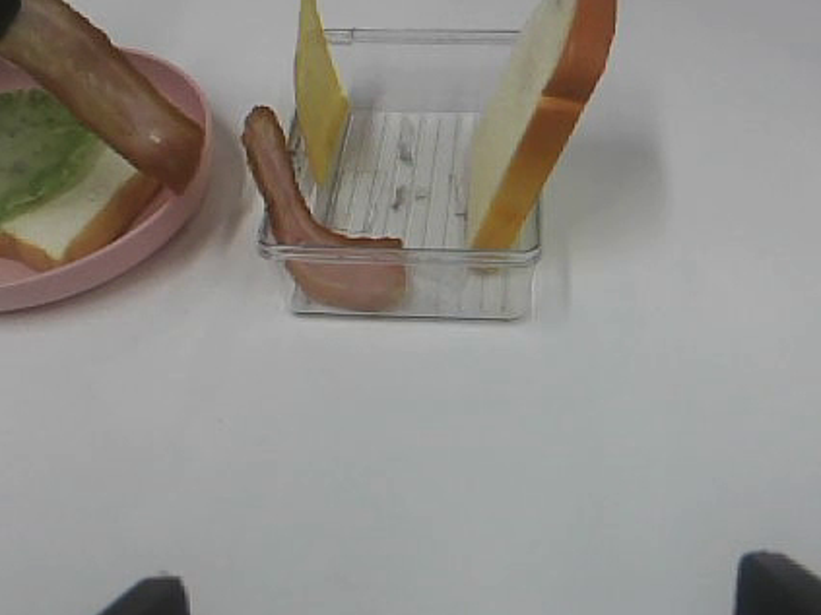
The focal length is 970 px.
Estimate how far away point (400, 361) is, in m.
0.462
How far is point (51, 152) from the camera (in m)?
0.526
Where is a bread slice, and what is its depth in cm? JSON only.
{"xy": [558, 57], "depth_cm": 41.5}
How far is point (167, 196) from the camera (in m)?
0.534
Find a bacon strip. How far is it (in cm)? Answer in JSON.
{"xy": [70, 57], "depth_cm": 44.0}
